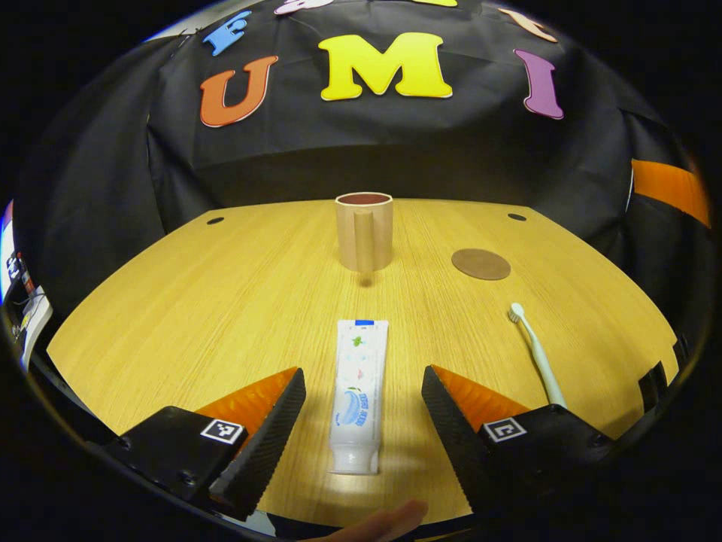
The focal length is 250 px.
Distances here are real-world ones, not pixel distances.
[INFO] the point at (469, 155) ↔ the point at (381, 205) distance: 44.7 cm.
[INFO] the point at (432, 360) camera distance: 19.1 cm.
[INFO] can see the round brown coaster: Y.
